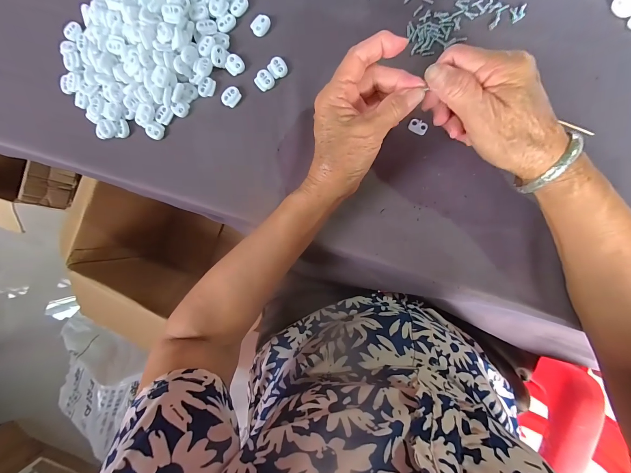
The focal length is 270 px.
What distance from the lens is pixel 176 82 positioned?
31.1 cm

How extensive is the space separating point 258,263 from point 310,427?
0.140 meters

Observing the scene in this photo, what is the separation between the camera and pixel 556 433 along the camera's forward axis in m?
0.308

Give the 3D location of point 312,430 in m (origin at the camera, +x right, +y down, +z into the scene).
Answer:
(-0.002, 0.136, 0.191)

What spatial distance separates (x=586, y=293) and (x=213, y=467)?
32.5 cm

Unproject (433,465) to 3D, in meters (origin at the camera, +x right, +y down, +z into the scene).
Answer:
(0.078, 0.151, 0.180)

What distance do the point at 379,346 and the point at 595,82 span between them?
33.8 cm

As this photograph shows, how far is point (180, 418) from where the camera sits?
197mm

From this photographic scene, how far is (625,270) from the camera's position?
0.683 feet

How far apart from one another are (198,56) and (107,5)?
0.387 feet

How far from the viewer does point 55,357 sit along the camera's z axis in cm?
126.4

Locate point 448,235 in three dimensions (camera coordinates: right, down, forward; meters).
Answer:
(0.138, -0.001, 0.283)

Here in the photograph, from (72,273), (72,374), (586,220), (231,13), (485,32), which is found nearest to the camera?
(586,220)

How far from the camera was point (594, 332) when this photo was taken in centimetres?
24.6

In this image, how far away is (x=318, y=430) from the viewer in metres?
0.191

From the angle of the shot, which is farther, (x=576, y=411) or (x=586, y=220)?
(x=576, y=411)

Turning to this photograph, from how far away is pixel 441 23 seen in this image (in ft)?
0.919

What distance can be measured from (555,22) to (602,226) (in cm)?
21.7

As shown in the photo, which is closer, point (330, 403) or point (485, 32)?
point (330, 403)

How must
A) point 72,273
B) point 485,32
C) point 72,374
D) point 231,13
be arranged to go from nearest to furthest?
point 485,32
point 231,13
point 72,273
point 72,374

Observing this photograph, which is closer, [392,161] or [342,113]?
[342,113]

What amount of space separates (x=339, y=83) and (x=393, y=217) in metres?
0.140

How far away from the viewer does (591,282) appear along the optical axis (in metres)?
0.230
